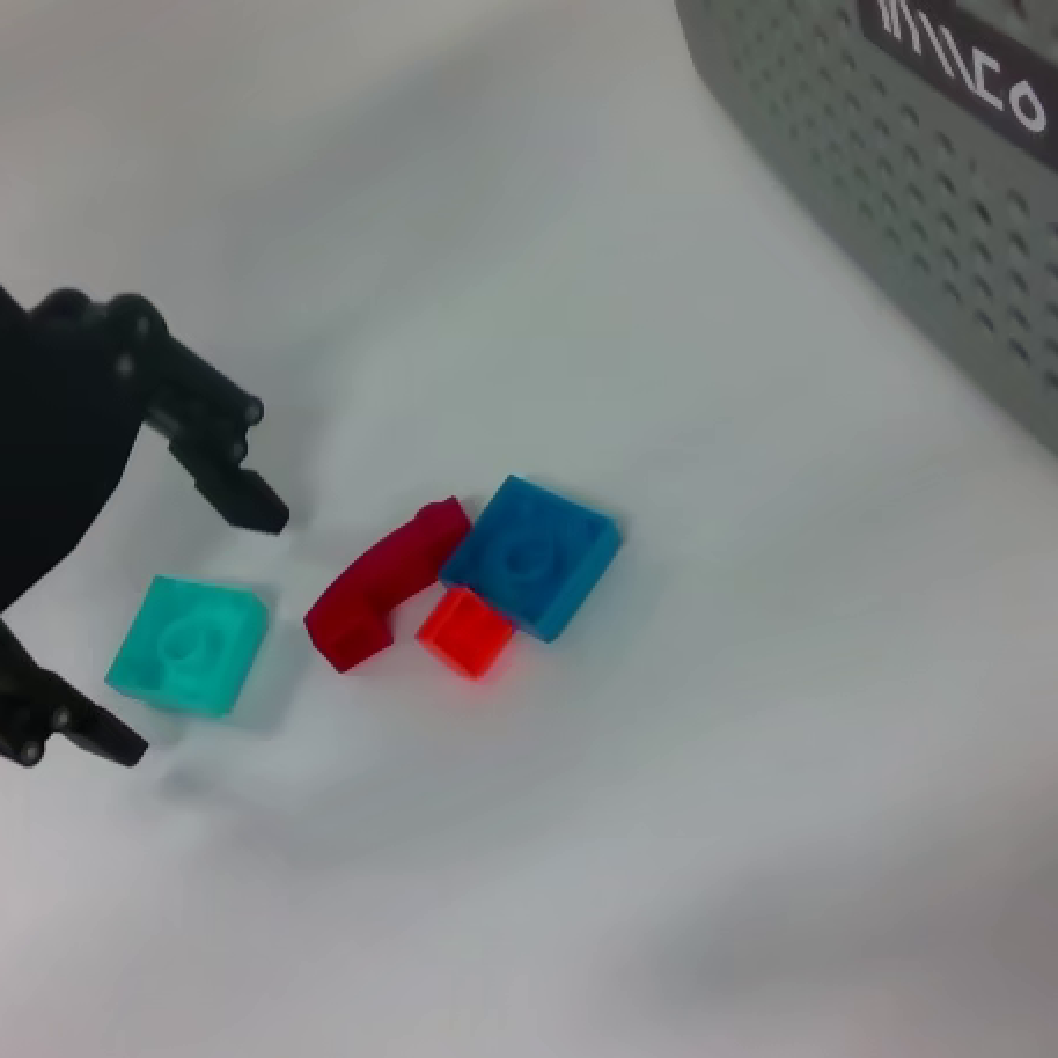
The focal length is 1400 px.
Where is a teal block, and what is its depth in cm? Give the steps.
Location: (190, 644)
Edge pixels: (161, 710), (221, 584)
Size in the image = sqrt((221 - 161)^2 + (710 - 584)^2) = 140 px
Actual size ≈ 3.5 cm
Distance from the camera = focal length * actual size / size in the image = 1400 * 3.5 / 140 = 35.0 cm
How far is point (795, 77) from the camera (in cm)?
30.8
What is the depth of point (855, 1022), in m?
0.27
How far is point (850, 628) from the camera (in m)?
0.30
